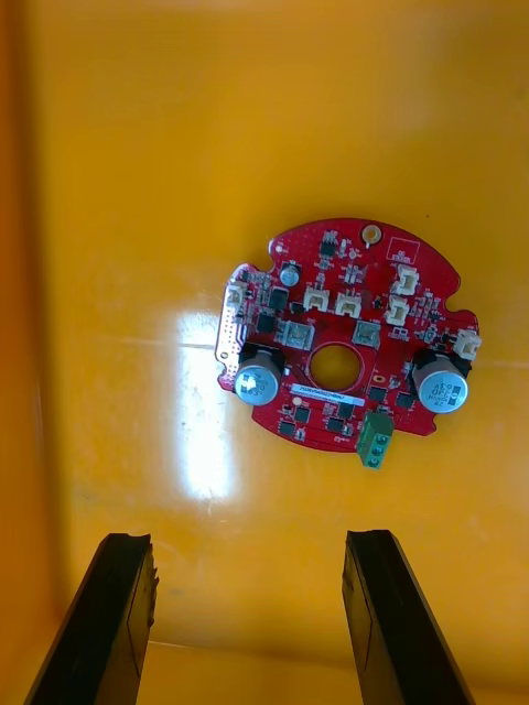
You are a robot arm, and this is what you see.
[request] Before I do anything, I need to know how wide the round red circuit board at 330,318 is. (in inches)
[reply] About 3.5 inches.
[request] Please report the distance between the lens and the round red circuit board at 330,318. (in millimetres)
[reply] 155 millimetres.
